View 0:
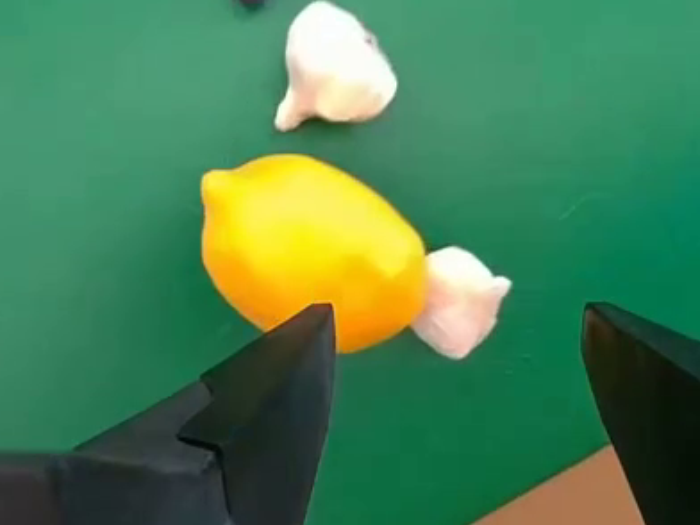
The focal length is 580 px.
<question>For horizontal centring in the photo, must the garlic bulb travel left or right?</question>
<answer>Left.</answer>
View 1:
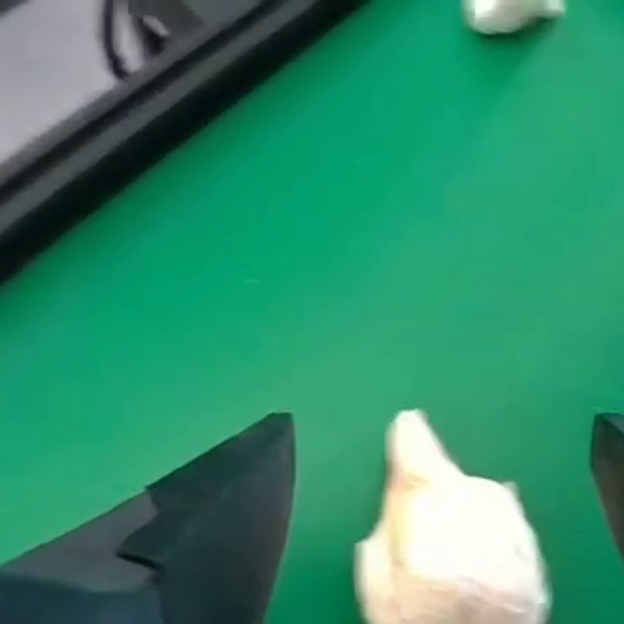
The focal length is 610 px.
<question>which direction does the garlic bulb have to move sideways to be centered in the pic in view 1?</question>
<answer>Left.</answer>
